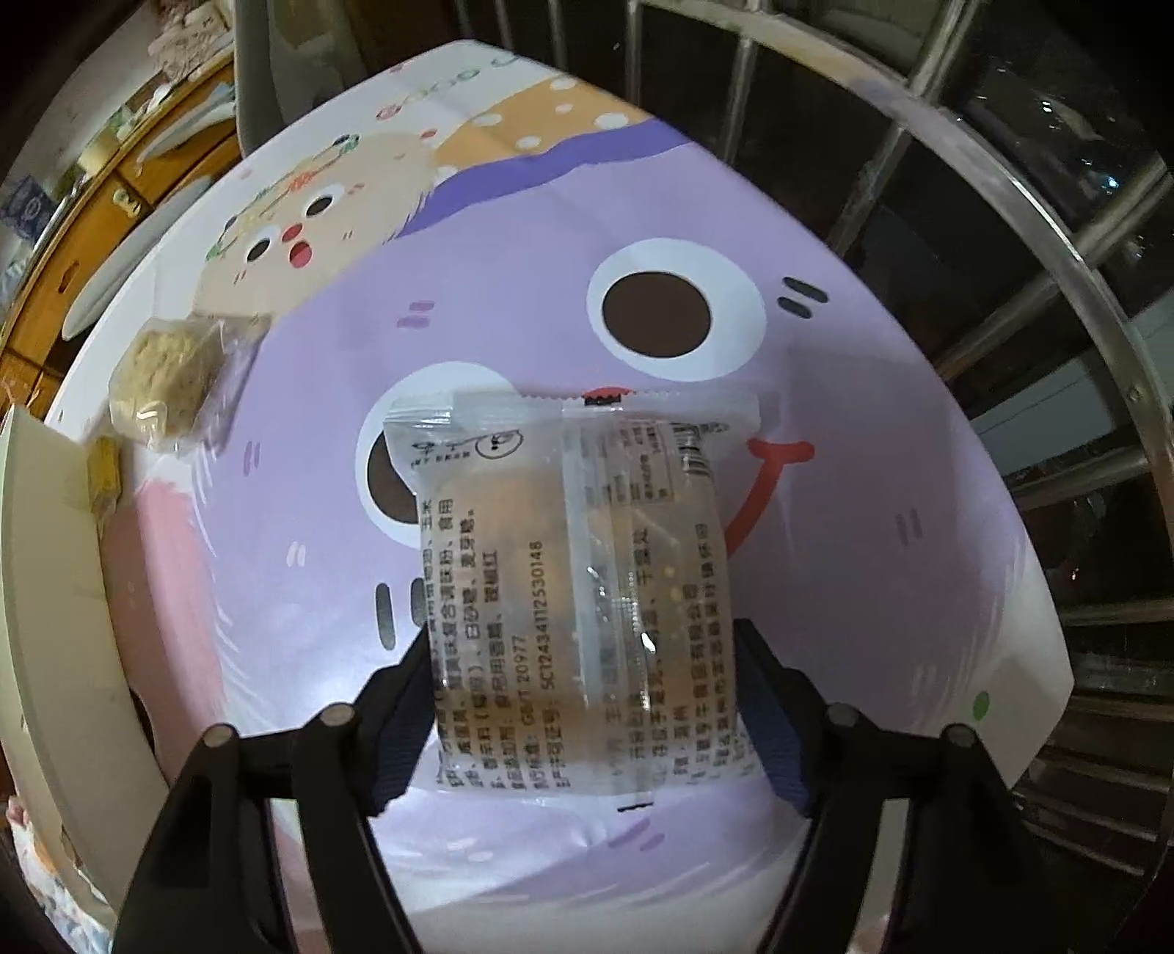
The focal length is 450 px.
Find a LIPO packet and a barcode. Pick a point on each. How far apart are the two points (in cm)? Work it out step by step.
LIPO packet: pixel (572, 548), depth ≈ 9.2 cm
Barcode: pixel (687, 435), depth ≈ 10.2 cm
Offset in the image plane ≈ 3.6 cm
Depth offset = 10.2 - 9.2 = 1.0 cm
Straight-line distance = √(offset in the image plane² + depth offset²) = √(3.6² + 1.0²) = 3.7 cm
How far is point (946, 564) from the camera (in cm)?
13.0
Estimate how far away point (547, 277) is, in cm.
15.7
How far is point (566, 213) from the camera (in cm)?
16.3
